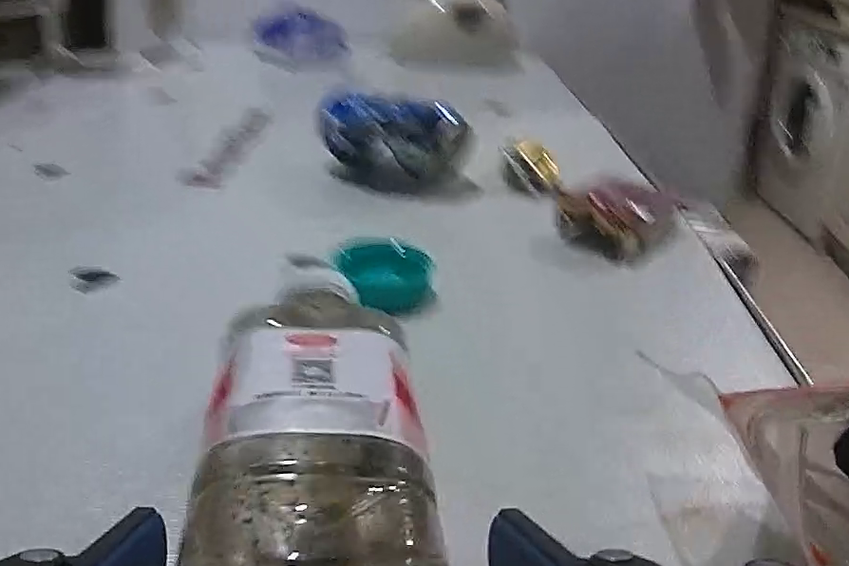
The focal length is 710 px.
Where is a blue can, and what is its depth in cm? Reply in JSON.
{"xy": [395, 141], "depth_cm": 46.0}
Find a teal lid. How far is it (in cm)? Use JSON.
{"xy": [389, 270], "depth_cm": 36.2}
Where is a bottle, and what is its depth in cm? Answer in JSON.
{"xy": [327, 527], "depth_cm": 13.0}
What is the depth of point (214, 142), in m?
0.579
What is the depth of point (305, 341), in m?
0.202
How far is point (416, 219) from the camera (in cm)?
44.3
